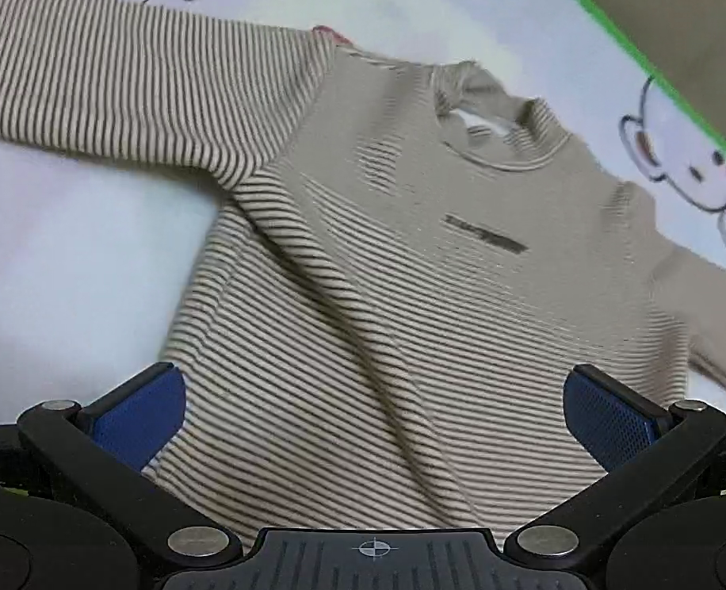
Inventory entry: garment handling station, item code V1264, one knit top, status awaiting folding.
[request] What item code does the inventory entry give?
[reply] The item code in the entry is V1264.
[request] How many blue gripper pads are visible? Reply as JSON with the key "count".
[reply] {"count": 2}
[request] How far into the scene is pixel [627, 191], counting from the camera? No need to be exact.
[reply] approximately 381 mm
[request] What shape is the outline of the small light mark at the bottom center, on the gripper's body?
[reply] An oval with a cross inside
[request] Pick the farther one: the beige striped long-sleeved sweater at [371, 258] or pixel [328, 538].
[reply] the beige striped long-sleeved sweater at [371, 258]
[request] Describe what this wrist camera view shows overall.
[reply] A striped long-sleeved top is spread out on a pale surface printed with cartoon line drawings and edged in green. Dark gripper parts with blue pads come in from the lower corners, on either side of the garment.
